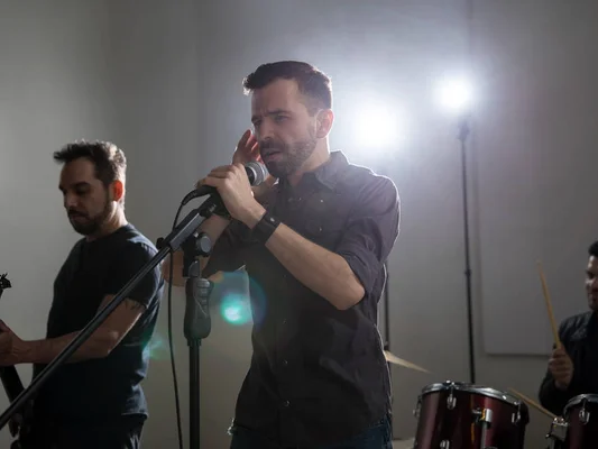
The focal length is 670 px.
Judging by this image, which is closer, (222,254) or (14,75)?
(222,254)

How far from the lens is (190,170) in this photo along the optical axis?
376cm

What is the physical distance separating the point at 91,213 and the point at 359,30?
215 cm

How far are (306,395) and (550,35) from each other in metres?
2.96

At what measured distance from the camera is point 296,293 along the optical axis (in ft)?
4.98

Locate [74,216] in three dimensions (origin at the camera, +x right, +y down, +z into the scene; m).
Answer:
(-0.81, -0.03, 2.39)

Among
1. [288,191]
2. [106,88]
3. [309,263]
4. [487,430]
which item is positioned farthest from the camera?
[106,88]

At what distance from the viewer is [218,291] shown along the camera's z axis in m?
3.68

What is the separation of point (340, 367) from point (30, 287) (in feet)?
6.25

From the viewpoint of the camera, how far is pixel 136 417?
7.22 ft

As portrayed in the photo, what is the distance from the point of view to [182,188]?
370 centimetres

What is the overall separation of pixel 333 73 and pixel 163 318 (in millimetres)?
1685

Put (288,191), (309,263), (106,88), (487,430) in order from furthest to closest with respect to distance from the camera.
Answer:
(106,88)
(487,430)
(288,191)
(309,263)

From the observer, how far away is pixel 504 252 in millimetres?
3657

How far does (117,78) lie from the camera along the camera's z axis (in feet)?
11.4

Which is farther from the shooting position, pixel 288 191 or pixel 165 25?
pixel 165 25

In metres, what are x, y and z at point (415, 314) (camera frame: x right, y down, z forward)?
(0.65, 0.50, 3.72)

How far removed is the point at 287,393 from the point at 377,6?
300 cm

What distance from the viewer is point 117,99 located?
3468 millimetres

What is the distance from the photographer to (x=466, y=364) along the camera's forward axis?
11.9ft

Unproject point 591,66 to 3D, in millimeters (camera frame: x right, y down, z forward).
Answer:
(1572, -846, 3607)

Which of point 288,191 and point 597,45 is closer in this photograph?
point 288,191

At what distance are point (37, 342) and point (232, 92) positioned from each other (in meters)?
2.13
